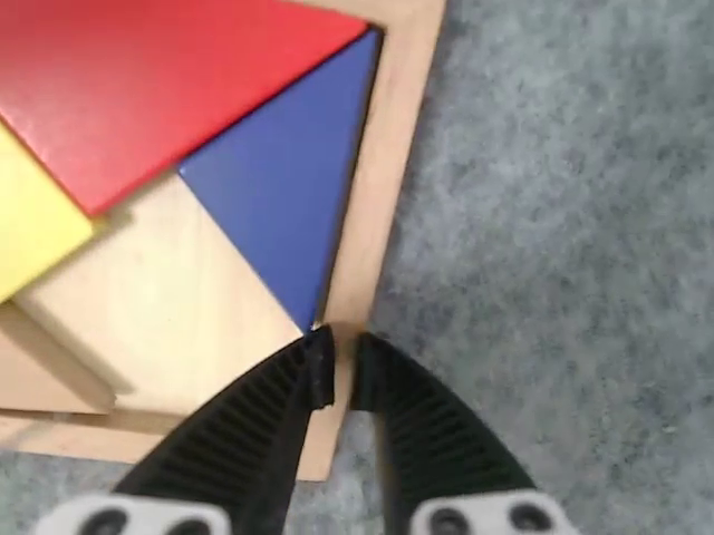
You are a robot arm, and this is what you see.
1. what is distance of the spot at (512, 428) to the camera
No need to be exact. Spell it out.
Fourteen centimetres.
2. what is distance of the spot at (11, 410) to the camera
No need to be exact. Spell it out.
Twelve centimetres.
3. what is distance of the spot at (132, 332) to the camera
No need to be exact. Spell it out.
Twelve centimetres.
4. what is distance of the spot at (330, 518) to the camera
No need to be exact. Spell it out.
Fifteen centimetres.
